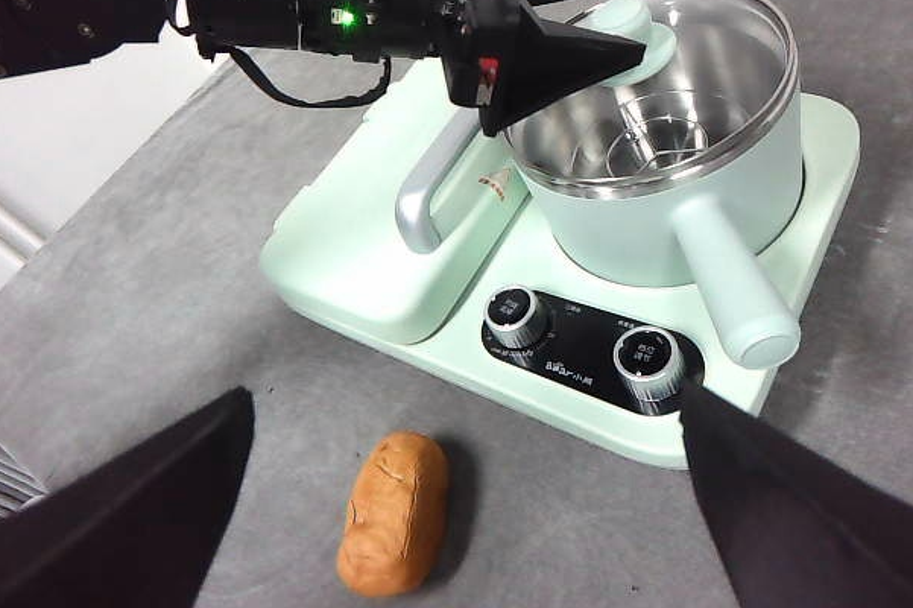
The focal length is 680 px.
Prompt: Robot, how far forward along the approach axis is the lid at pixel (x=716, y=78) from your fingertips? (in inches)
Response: 11.4 inches

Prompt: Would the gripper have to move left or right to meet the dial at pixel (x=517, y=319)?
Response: Right

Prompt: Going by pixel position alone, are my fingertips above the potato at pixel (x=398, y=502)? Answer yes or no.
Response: Yes

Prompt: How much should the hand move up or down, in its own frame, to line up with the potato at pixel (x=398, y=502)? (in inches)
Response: Down by 7.8 inches

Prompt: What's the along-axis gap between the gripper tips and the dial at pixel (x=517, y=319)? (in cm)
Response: 24.4 centimeters

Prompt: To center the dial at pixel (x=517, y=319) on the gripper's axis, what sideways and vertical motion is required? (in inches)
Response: Right by 1.1 inches / down by 4.3 inches

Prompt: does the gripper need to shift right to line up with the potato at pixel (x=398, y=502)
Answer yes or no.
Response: No

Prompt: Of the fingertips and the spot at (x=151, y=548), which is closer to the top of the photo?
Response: The fingertips

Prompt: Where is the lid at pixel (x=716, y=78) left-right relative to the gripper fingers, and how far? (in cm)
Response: Right by 14.0 centimeters

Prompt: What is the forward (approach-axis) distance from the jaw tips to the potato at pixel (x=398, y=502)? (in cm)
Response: 19.8 centimeters

